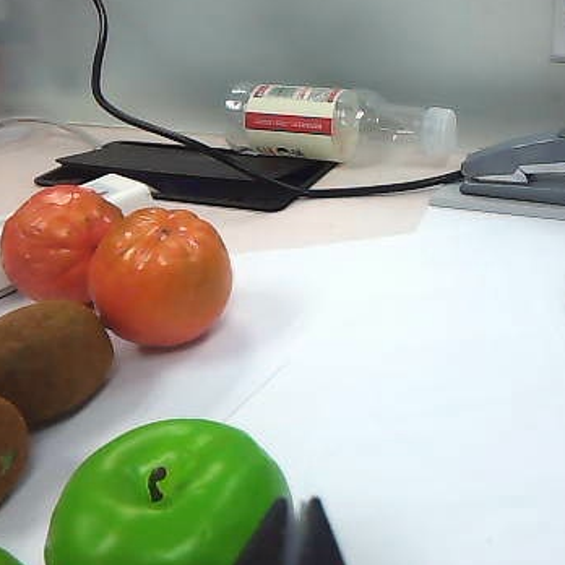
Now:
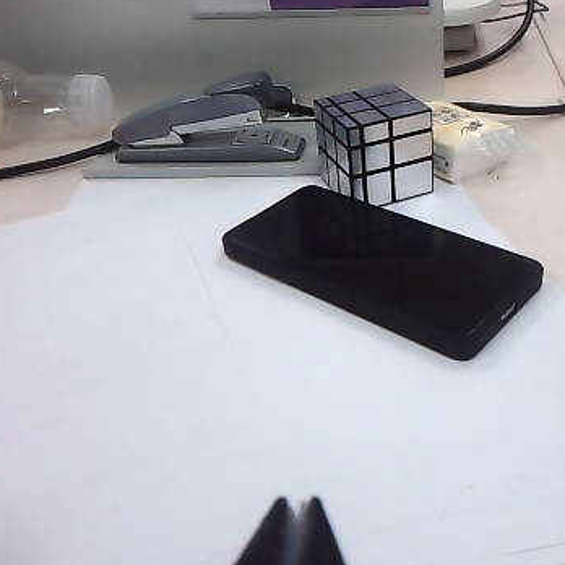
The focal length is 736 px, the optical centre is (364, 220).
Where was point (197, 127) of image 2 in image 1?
[544, 168]
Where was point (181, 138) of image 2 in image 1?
[526, 177]
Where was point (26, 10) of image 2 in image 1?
[394, 45]
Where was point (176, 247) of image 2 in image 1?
[524, 286]
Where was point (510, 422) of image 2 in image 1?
out of view
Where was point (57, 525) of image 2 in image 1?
[435, 542]
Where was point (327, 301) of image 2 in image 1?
out of view
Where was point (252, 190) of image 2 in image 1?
out of view
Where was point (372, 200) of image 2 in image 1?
out of view
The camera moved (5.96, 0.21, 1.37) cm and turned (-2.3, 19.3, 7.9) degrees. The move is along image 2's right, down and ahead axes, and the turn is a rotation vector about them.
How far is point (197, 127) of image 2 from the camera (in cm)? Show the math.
Same point in image 1: (544, 168)
Lens distortion: small
With the camera's turn undone = (544, 168) rotated by (2.3, -19.3, -7.9) degrees = (283, 133)
Disparity in x = 283 - 197 = 86 px
Pixels from centre = 283 - 364 = -81 px
Depth = (focal length * move right - pixels from centre * move ahead) / disparity = (736 * 5.96 - (-81) * 1.37) / 86 = (4386.56 - (-110.97)) / 86 = 4497.53 / 86 = 52.3 cm
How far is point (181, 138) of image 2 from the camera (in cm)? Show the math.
Same point in image 1: (526, 177)
Lens distortion: small
With the camera's turn undone = (526, 177) rotated by (2.3, -19.3, -7.9) degrees = (267, 143)
Disparity in x = 267 - 181 = 86 px
Pixels from centre = 267 - 364 = -97 px
Depth = (focal length * move right - pixels from centre * move ahead) / disparity = (736 * 5.96 - (-97) * 1.37) / 86 = (4386.56 - (-132.89)) / 86 = 4519.45 / 86 = 52.6 cm
